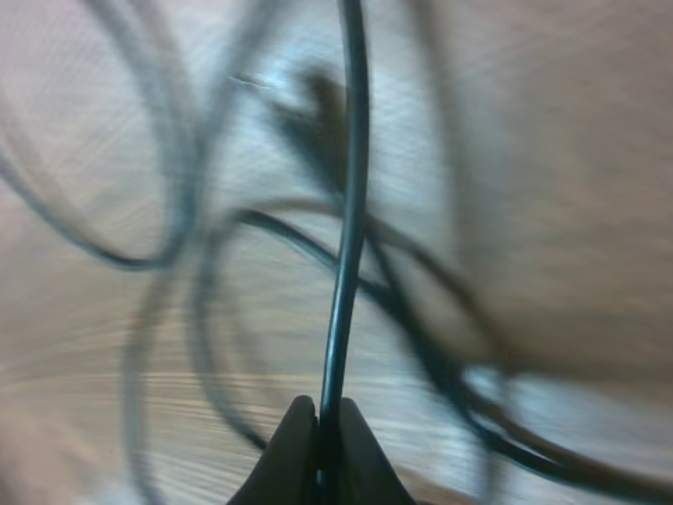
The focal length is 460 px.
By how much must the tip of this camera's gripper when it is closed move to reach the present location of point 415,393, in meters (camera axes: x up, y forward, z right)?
(0.003, 0.007, 0.020)

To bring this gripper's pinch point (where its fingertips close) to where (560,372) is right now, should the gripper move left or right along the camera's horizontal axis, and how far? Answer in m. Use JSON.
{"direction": "right", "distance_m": 0.041}

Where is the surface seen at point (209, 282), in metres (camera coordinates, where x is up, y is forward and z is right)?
(-0.009, 0.132, -0.037)

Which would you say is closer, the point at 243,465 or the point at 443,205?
the point at 443,205

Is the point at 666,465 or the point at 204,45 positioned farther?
the point at 204,45

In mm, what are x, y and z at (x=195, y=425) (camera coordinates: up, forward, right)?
(-69, 179, -56)

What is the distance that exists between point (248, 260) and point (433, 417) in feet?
0.192

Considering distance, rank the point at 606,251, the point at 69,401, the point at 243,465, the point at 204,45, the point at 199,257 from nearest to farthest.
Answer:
the point at 606,251 → the point at 204,45 → the point at 199,257 → the point at 243,465 → the point at 69,401

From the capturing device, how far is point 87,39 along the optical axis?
4.75 inches

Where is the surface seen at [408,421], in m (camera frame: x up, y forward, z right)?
(-0.040, 0.107, 0.017)

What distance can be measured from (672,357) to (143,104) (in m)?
0.124

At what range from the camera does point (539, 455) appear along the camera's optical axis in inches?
3.52

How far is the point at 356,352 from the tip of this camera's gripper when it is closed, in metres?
0.018

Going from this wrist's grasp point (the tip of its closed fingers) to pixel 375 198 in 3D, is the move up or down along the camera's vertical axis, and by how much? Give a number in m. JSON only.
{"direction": "up", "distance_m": 0.045}

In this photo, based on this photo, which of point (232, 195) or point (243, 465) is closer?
point (232, 195)

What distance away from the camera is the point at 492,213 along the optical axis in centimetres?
7.6

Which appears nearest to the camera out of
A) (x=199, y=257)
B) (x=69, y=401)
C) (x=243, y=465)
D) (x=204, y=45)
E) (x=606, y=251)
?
(x=606, y=251)

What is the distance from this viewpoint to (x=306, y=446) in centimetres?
6.9

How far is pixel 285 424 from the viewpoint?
7.7 cm

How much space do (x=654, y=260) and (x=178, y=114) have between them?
102 millimetres

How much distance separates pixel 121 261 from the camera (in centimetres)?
16.0

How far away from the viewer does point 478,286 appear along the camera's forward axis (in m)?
0.082

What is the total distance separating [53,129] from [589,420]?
172 mm

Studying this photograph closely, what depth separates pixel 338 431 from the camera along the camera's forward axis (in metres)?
0.075

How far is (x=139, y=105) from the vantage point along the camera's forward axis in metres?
0.119

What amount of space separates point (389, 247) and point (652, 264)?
0.141 ft
